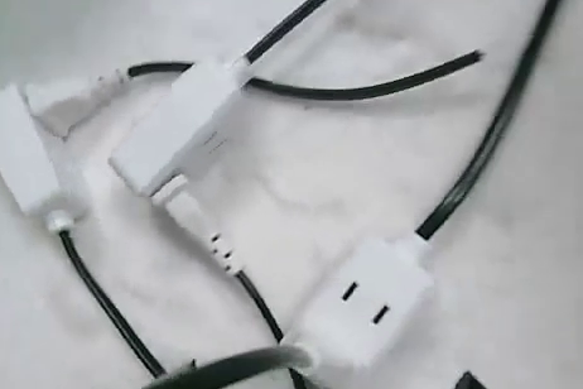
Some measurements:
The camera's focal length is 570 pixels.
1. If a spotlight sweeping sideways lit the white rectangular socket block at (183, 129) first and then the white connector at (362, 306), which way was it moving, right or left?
right
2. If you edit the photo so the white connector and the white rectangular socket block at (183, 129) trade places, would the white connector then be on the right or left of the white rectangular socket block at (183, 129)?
left
